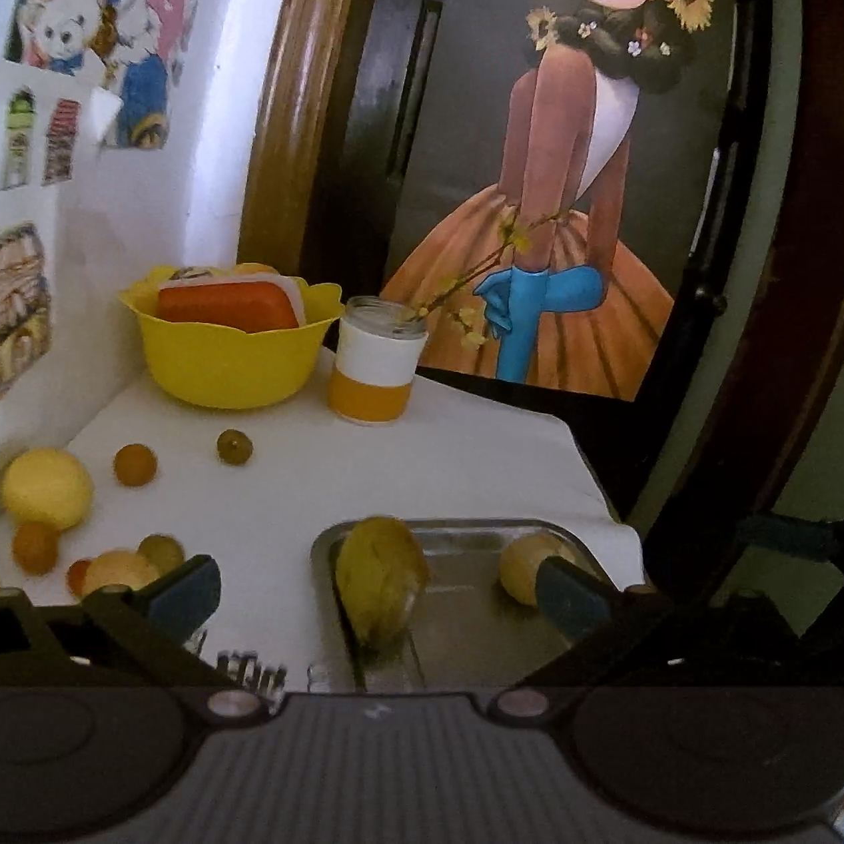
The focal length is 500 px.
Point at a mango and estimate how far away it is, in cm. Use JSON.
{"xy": [381, 588], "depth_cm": 25.4}
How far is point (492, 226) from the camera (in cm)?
75.9
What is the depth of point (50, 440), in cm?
32.7
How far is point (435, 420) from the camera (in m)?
0.523
